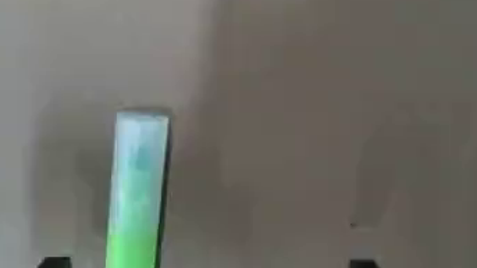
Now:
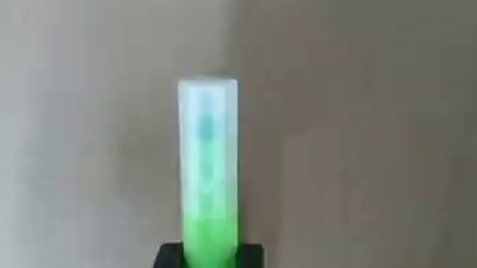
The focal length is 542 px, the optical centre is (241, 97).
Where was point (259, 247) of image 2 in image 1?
on the gripper
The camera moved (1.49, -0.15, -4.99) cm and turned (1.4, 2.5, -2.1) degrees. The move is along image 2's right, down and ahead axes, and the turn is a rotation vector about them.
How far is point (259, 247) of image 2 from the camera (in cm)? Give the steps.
Same point in image 1: it moves with the camera, so can't triangulate
Estimated depth ≈ 14.8 cm
